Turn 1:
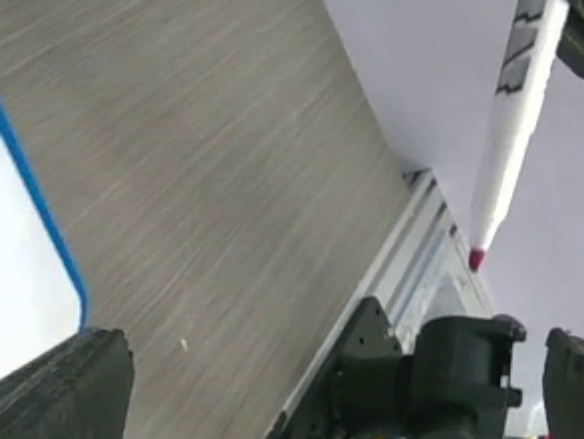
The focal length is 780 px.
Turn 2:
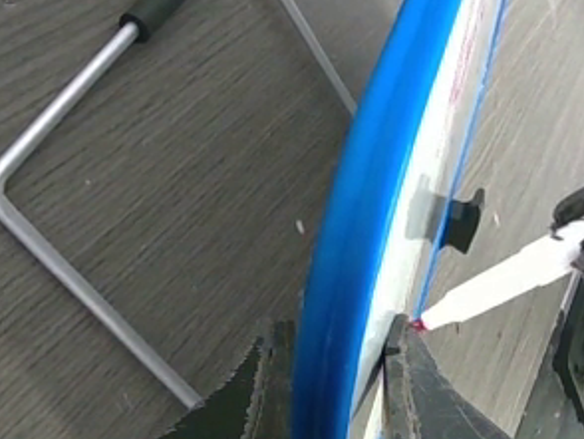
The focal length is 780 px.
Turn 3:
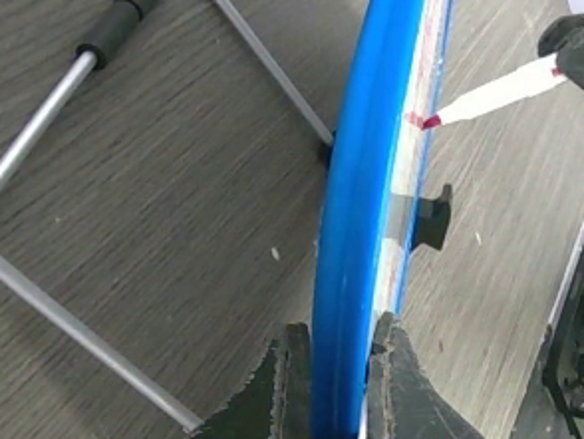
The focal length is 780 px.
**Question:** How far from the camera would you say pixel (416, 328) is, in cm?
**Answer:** 37.6

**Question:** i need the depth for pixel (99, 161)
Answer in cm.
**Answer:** 24.3

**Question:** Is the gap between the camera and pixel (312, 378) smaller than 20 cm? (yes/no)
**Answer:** yes

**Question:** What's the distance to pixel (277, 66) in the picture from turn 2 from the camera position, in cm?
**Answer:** 29.9

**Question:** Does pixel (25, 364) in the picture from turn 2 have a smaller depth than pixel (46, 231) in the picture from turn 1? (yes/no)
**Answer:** yes

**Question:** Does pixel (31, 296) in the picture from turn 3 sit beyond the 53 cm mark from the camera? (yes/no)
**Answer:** no

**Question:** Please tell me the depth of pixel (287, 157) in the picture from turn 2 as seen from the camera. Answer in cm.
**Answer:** 29.6

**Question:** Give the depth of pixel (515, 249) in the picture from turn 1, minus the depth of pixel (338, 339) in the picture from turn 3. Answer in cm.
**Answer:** 71.7

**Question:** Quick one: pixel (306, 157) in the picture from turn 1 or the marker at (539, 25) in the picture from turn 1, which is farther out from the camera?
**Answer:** pixel (306, 157) in the picture from turn 1

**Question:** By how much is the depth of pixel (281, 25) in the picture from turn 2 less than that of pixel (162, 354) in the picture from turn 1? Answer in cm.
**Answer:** 16.9

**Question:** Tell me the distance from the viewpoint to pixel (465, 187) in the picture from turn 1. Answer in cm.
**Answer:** 81.8

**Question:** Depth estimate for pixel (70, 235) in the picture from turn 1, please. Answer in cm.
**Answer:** 43.8

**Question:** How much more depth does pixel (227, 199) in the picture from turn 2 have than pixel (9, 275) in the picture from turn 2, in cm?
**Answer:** 6.8

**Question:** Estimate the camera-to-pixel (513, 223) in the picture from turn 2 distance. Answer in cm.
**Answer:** 46.6

